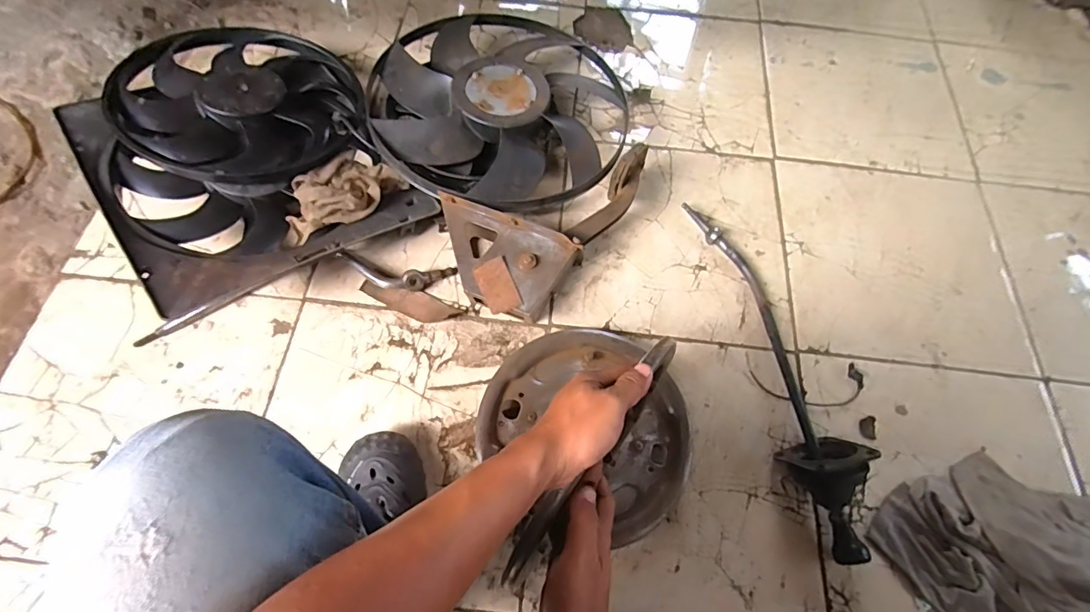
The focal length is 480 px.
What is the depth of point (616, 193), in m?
0.777
